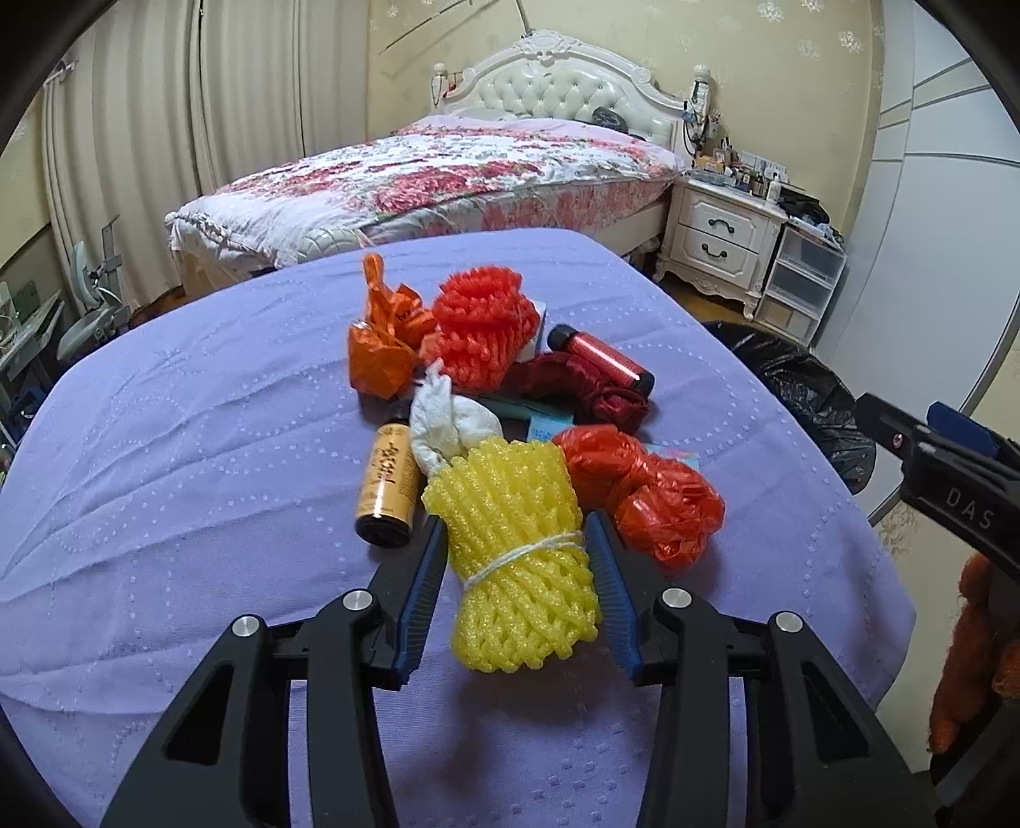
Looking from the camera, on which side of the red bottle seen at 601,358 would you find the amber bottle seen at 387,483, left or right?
left

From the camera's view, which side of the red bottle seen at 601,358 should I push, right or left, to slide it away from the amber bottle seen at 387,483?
left

